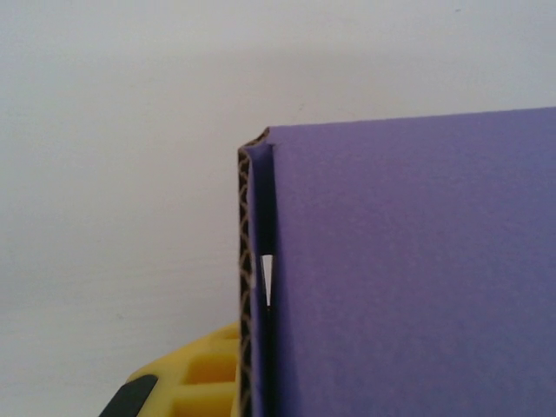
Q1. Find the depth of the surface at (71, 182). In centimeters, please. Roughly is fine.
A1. Approximately 20 centimeters

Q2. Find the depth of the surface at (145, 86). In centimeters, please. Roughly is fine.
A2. Approximately 22 centimeters

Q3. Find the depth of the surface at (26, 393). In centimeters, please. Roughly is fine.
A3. Approximately 16 centimeters

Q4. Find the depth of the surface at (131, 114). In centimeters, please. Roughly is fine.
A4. Approximately 21 centimeters

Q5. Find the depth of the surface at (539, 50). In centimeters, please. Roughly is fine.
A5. Approximately 29 centimeters

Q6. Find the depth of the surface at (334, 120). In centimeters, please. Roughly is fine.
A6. Approximately 24 centimeters

